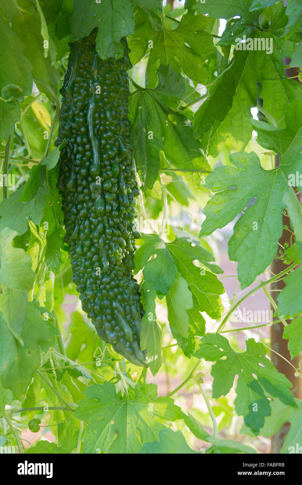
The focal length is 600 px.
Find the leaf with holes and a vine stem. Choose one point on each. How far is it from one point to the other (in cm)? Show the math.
Leaf with holes: at (122, 418), depth ≈ 46.0 cm
Vine stem: at (252, 292), depth ≈ 48.4 cm
Gap in the image plane ≈ 14.0 cm
Depth gap = 48.4 − 46.0 = 2.4 cm
Total distance = √(gap in the image plane² + depth gap²) = √(14.0² + 2.4²) = 14.2 cm
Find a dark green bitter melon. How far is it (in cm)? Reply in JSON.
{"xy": [101, 194], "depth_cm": 45.8}
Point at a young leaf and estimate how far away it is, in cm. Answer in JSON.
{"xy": [254, 217], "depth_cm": 39.9}
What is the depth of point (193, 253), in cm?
49.0
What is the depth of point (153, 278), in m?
0.458
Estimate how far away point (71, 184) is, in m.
0.458
